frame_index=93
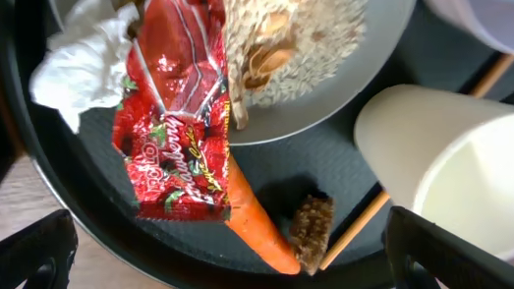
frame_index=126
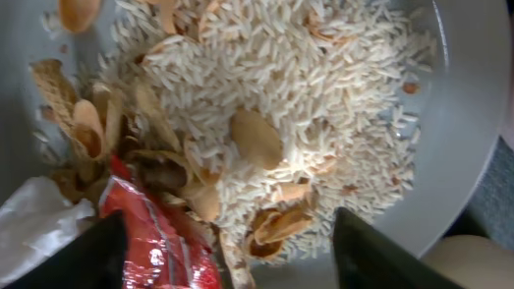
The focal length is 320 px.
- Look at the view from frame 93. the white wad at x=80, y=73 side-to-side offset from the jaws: 0.065 m left
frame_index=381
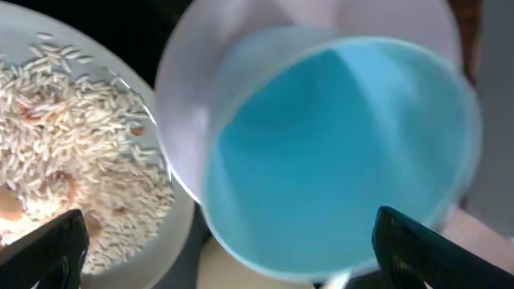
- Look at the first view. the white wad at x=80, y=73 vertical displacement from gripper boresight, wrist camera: 0.027 m up
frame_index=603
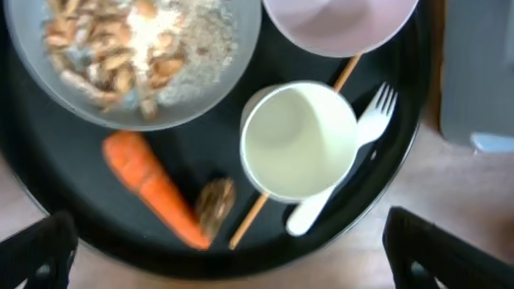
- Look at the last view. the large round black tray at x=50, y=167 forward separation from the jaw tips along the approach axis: 0.152 m
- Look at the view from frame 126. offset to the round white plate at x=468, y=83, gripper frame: 0.086 m right / 0.032 m up / 0.036 m forward
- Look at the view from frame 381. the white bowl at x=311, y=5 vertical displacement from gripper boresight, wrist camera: 0.054 m up
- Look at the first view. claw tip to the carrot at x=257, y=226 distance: 0.118 m
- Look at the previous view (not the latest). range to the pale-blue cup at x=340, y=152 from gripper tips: 0.057 m
